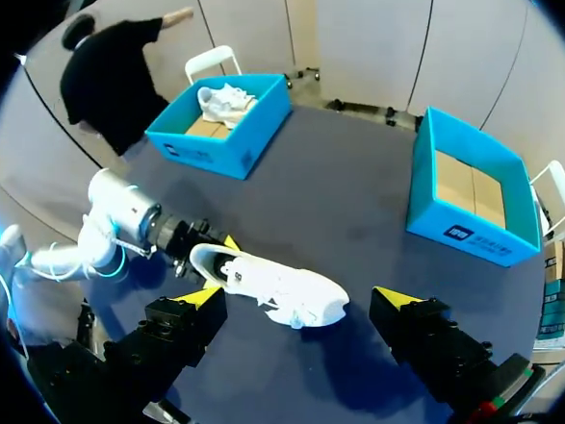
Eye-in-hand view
Which is further into the scene, pixel x=222, y=59 or pixel x=291, y=289?
Pixel x=222, y=59
Which is further into the scene, pixel x=315, y=198 or pixel x=368, y=95?
Pixel x=368, y=95
Which is further into the scene, pixel x=212, y=60 or pixel x=317, y=136?
Pixel x=212, y=60
Find the depth of pixel x=264, y=360.
Approximately 32.2cm
